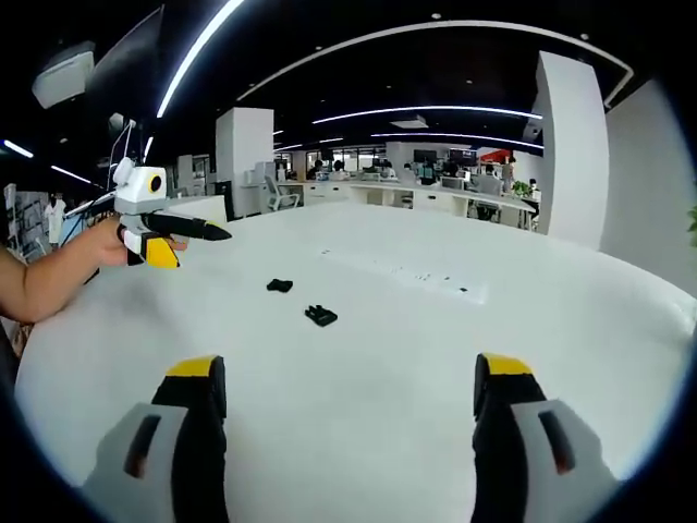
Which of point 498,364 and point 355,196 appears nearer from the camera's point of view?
point 498,364

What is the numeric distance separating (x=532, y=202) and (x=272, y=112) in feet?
18.602

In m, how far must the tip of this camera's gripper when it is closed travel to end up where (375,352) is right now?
0.048

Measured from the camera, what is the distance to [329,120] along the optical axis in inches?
178.96

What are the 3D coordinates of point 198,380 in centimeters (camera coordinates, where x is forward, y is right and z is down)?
(7.1, -6.2, 5.0)

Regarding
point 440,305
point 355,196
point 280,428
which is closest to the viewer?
point 280,428

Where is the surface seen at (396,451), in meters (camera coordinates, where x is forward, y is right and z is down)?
(0.091, 0.027, 0.106)

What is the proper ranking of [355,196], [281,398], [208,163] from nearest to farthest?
1. [281,398]
2. [355,196]
3. [208,163]

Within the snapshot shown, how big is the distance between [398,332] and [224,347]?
15.4cm

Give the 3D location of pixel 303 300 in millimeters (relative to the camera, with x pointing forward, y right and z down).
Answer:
(246, -49, 44)

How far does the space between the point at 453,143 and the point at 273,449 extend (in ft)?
19.032

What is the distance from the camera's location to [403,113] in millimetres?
4273

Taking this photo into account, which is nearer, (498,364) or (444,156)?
(498,364)

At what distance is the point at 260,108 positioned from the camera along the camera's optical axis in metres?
3.971

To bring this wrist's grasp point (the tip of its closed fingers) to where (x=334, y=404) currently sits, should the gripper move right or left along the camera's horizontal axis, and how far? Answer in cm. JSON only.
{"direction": "left", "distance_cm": 1.9}

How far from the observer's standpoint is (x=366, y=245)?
0.423 m

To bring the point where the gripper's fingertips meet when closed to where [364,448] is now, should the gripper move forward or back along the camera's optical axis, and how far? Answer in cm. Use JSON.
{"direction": "back", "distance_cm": 3.3}

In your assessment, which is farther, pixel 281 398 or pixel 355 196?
pixel 355 196

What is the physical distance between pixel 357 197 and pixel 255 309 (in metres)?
2.639

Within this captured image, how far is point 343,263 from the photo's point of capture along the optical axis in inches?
13.57

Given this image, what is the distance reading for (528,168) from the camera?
3978 mm

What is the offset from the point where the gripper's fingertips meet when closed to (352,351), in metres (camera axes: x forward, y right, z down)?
(0.045, -0.008, 0.018)

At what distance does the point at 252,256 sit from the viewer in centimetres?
37.6

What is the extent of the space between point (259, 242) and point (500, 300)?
43.8 centimetres

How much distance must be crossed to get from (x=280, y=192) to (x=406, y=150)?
3.090 metres

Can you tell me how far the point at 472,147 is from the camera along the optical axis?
14.624ft

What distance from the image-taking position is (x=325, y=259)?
357mm
